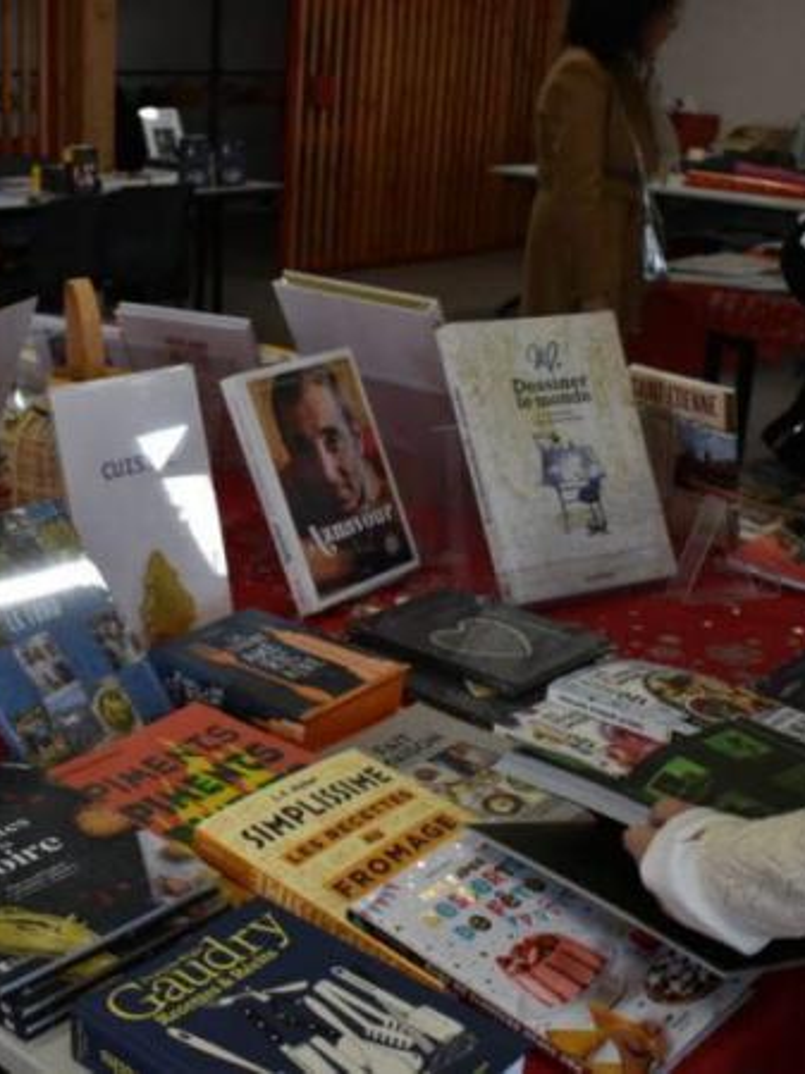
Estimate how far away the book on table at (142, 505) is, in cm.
163.2
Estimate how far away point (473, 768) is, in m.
1.369
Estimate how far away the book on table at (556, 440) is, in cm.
184.6
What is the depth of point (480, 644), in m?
1.608
